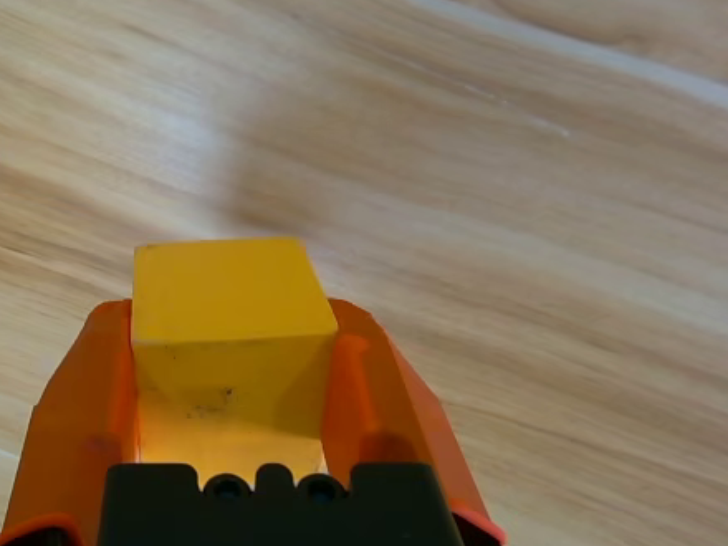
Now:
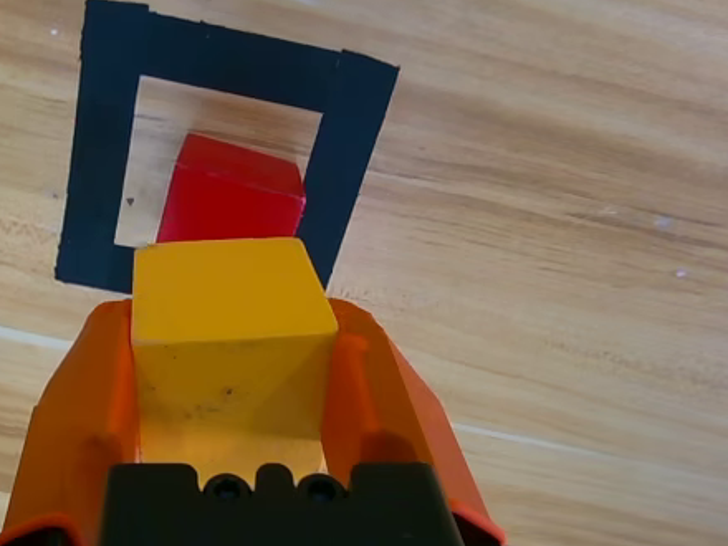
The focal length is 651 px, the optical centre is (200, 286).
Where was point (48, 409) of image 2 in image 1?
on the gripper
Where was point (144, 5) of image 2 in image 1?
out of view
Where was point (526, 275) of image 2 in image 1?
hidden
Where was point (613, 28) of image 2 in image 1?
[173, 138]
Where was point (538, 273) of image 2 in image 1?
hidden
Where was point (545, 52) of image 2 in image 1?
[115, 151]
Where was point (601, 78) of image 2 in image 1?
[170, 183]
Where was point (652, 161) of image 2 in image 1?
hidden
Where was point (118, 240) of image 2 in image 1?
out of view
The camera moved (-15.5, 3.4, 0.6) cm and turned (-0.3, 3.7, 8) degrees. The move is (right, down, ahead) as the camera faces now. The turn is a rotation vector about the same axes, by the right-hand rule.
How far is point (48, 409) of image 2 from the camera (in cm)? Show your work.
In image 1: it moves with the camera, so can't triangulate
Depth ≈ 11.0 cm
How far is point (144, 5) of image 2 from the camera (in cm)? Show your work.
In image 1: out of view, so can't triangulate
Depth ≈ 20.5 cm
